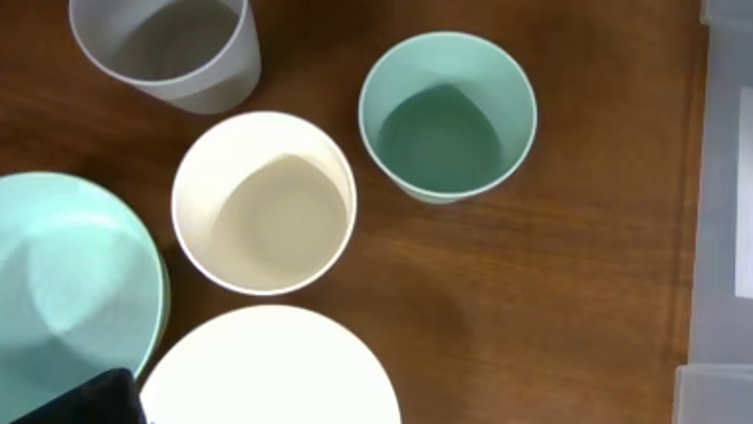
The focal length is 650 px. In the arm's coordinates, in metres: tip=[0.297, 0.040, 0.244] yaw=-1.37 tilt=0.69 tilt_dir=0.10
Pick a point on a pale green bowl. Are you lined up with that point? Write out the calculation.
Pale green bowl: pixel (28, 282)
Spot straight below the gripper: (418, 344)
Offset right in the image: about -0.202 m
Offset up in the image: about 0.029 m
Image right, in the arm's axes = (cos(yaw), sin(yaw)) = (cos(-1.37), sin(-1.37)) = (0.199, -0.980)
Image up, in the arm's axes = (-sin(yaw), cos(yaw)) = (0.980, 0.199)
Move = offset right * image right + offset up * image up = -0.202 * (0.199, -0.980) + 0.029 * (0.980, 0.199) = (-0.012, 0.204) m
Goal = tip + move = (0.297, 0.040) + (-0.012, 0.204) = (0.285, 0.244) m
Distance to move = sqrt((-0.012)^2 + 0.204^2) = 0.204 m
Lined up (within 0.02 m)? 0.204 >= 0.02, so no
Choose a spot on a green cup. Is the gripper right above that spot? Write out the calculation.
Green cup: pixel (446, 94)
Spot straight below the gripper: (418, 344)
Offset right in the image: about 0.012 m
Offset up in the image: about 0.133 m
Image right, in the arm's axes = (cos(yaw), sin(yaw)) = (cos(-1.37), sin(-1.37)) = (0.199, -0.980)
Image up, in the arm's axes = (-sin(yaw), cos(yaw)) = (0.980, 0.199)
Move = offset right * image right + offset up * image up = 0.012 * (0.199, -0.980) + 0.133 * (0.980, 0.199) = (0.133, 0.015) m
Goal = tip + move = (0.297, 0.040) + (0.133, 0.015) = (0.430, 0.055) m
Distance to move = sqrt(0.133^2 + 0.015^2) = 0.134 m
Lined up (within 0.02 m)? 0.134 >= 0.02, so no
